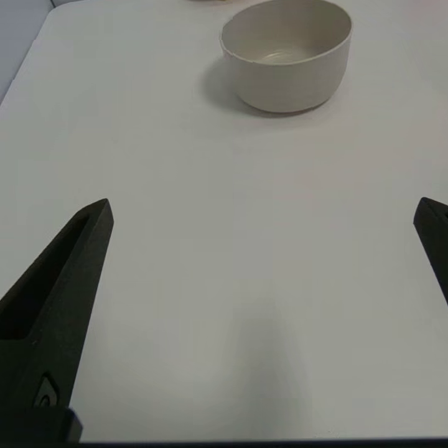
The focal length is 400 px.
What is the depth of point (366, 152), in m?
0.306
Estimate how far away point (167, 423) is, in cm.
20.3
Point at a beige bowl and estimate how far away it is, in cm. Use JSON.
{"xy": [286, 36], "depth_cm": 39.0}
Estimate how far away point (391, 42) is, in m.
0.400
